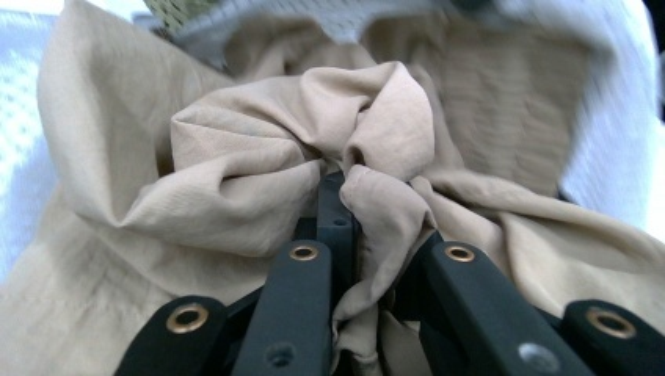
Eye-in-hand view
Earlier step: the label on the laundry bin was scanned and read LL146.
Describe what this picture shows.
A black gripper is pinching a bunched-up piece of tan fabric, with a pale, textured surface visible behind it.
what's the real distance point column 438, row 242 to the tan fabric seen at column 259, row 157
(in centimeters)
6 cm
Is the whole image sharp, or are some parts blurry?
Some parts are blurry, especially near the top.
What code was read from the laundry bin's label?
LL146
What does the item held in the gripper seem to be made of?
Woven fabric
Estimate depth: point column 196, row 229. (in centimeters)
9 cm
